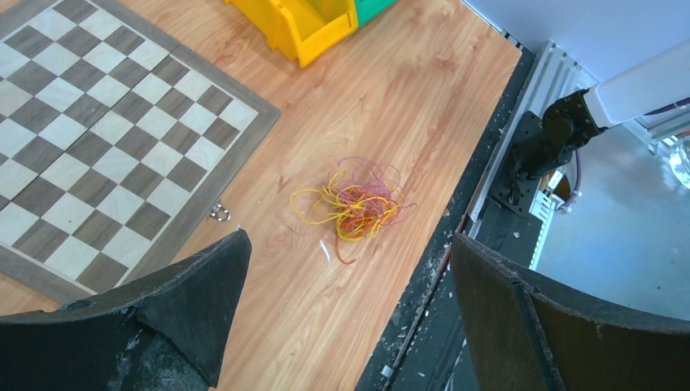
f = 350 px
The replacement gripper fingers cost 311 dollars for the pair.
(1) Depth of the chessboard at (98, 138) from the viewer?
Solution: 0.356 m.
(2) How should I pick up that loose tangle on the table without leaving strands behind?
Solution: Gather it gently from the middle
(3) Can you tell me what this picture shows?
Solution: Two dark gripper fingers hover over a wooden table with a checkered board, a tangle of yellow and reddish strands, and part of a yellow and green bin.
(4) Test item: indicate whether the chessboard at (98, 138) is located left or right of the gripper.
Solution: Left.
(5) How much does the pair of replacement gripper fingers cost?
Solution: The pair costs 311 dollars.
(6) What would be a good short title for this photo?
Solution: Robot Gripper Above a Wooden Table
